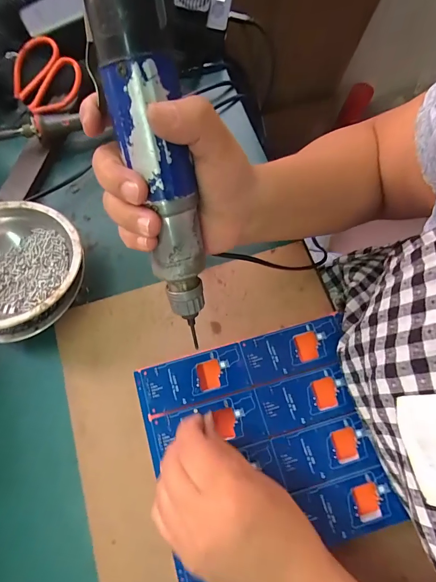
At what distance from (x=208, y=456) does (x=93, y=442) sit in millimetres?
138

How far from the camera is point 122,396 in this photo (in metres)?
0.304

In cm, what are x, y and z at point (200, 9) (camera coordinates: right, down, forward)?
(-2.3, -31.2, 35.9)

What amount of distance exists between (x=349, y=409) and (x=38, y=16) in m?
0.516

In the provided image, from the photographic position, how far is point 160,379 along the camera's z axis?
0.934 ft

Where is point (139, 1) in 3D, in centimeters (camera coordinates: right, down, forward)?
(-3.8, -13.5, 14.8)

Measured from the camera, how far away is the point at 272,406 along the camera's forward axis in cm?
28.6

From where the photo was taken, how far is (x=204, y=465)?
0.201m

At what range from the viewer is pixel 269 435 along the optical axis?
0.915 feet

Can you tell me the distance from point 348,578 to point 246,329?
0.607 feet

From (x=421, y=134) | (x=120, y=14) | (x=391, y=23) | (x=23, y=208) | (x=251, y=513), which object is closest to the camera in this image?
(x=120, y=14)

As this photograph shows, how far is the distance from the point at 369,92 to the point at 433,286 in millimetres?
873

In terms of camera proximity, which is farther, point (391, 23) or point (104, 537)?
point (391, 23)

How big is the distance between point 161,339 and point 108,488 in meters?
0.133

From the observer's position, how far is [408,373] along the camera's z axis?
0.212 m

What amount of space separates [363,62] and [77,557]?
1009mm

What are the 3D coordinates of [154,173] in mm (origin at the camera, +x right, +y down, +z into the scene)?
(-36, -64, 177)

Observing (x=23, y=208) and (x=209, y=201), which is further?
(x=23, y=208)

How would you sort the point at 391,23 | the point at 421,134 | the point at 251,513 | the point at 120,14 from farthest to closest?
the point at 391,23
the point at 421,134
the point at 251,513
the point at 120,14

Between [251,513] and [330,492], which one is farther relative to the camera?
[330,492]

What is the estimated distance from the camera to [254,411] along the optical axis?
28.3 centimetres

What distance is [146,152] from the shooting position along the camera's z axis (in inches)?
6.78

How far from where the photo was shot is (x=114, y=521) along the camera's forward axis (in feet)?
0.888
